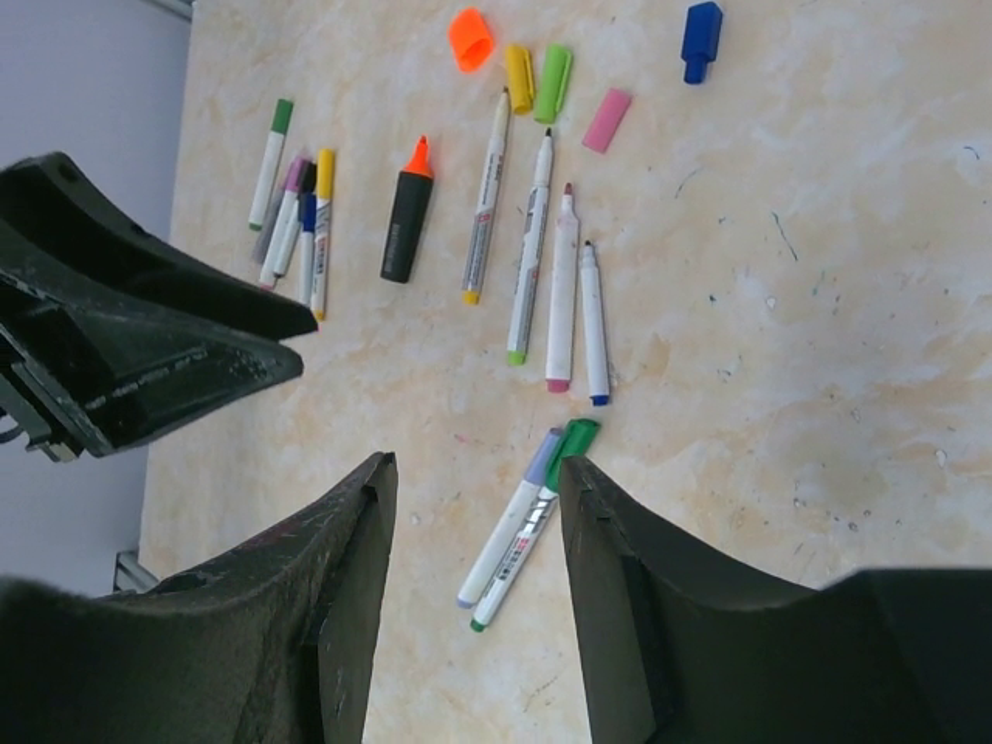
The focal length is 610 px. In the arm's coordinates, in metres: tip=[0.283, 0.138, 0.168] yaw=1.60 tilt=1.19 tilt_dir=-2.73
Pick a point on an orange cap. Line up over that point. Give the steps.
Orange cap: pixel (470, 37)
Spot straight below the gripper: (730, 467)
Offset right in the picture ≈ -0.138 m
Offset up in the picture ≈ 0.267 m
Picture right, in the arm's axes = (cos(yaw), sin(yaw)) = (cos(1.60), sin(1.60)) = (-0.029, 1.000)
Picture up, in the arm's axes = (-sin(yaw), cos(yaw)) = (-1.000, -0.029)
Move = offset right * picture right + offset up * picture up = -0.138 * (-0.029, 1.000) + 0.267 * (-1.000, -0.029) = (-0.263, -0.146) m
Target = tip + move = (0.283, 0.138) + (-0.263, -0.146) = (0.020, -0.008) m
Length of the move = sqrt((-0.263)^2 + (-0.146)^2) = 0.301 m
Lined up before the move (within 0.02 m)? 0.301 >= 0.02, so no
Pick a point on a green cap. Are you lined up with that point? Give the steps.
Green cap: pixel (552, 86)
Spot straight below the gripper: (730, 467)
Offset right in the picture ≈ -0.080 m
Offset up in the picture ≈ 0.210 m
Picture right, in the arm's axes = (cos(yaw), sin(yaw)) = (cos(1.60), sin(1.60)) = (-0.029, 1.000)
Picture up, in the arm's axes = (-sin(yaw), cos(yaw)) = (-1.000, -0.029)
Move = offset right * picture right + offset up * picture up = -0.080 * (-0.029, 1.000) + 0.210 * (-1.000, -0.029) = (-0.208, -0.086) m
Target = tip + move = (0.283, 0.138) + (-0.208, -0.086) = (0.075, 0.052) m
Length of the move = sqrt((-0.208)^2 + (-0.086)^2) = 0.225 m
Lined up (within 0.02 m)? 0.225 >= 0.02, so no
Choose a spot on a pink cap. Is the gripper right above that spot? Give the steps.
Pink cap: pixel (611, 112)
Spot straight below the gripper: (730, 467)
Offset right in the picture ≈ -0.045 m
Offset up in the picture ≈ 0.180 m
Picture right, in the arm's axes = (cos(yaw), sin(yaw)) = (cos(1.60), sin(1.60)) = (-0.029, 1.000)
Picture up, in the arm's axes = (-sin(yaw), cos(yaw)) = (-1.000, -0.029)
Move = offset right * picture right + offset up * picture up = -0.045 * (-0.029, 1.000) + 0.180 * (-1.000, -0.029) = (-0.179, -0.050) m
Target = tip + move = (0.283, 0.138) + (-0.179, -0.050) = (0.104, 0.088) m
Length of the move = sqrt((-0.179)^2 + (-0.050)^2) = 0.186 m
Lined up (within 0.02 m)? 0.186 >= 0.02, so no
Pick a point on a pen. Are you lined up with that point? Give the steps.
Pen: pixel (498, 140)
Spot straight below the gripper: (730, 467)
Offset right in the picture ≈ -0.122 m
Offset up in the picture ≈ 0.195 m
Picture right, in the arm's axes = (cos(yaw), sin(yaw)) = (cos(1.60), sin(1.60)) = (-0.029, 1.000)
Picture up, in the arm's axes = (-sin(yaw), cos(yaw)) = (-1.000, -0.029)
Move = offset right * picture right + offset up * picture up = -0.122 * (-0.029, 1.000) + 0.195 * (-1.000, -0.029) = (-0.191, -0.128) m
Target = tip + move = (0.283, 0.138) + (-0.191, -0.128) = (0.092, 0.010) m
Length of the move = sqrt((-0.191)^2 + (-0.128)^2) = 0.230 m
Lined up (within 0.02 m)? 0.230 >= 0.02, so no
